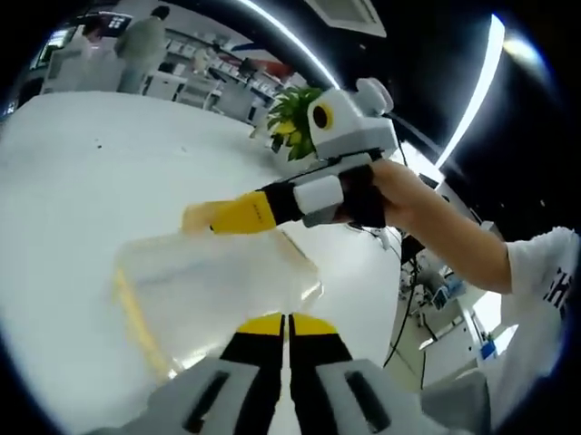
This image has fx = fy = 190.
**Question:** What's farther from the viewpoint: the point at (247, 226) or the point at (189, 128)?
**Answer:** Farther: the point at (189, 128)

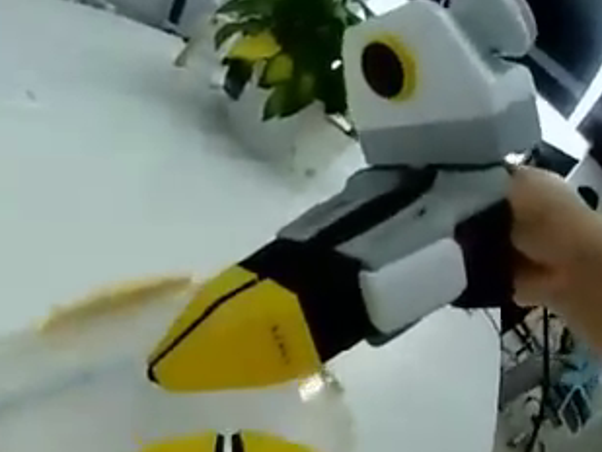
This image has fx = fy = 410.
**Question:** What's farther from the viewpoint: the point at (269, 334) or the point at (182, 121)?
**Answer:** Farther: the point at (182, 121)

